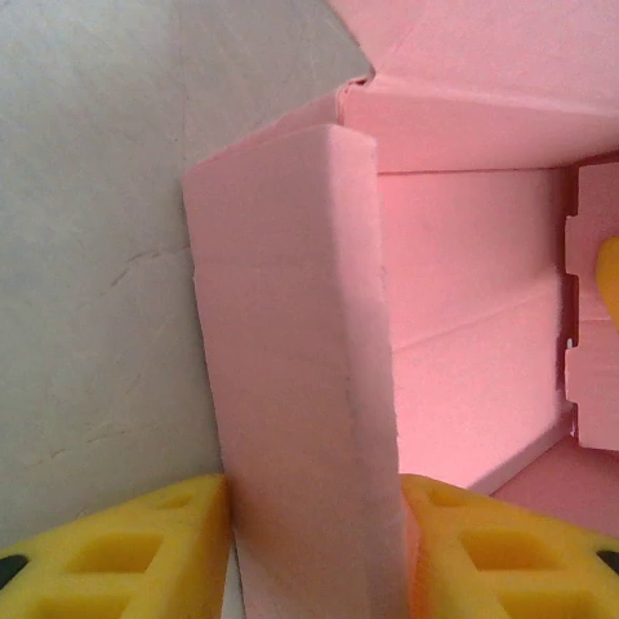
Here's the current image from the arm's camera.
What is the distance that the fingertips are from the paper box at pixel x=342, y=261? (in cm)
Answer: 5.5 cm
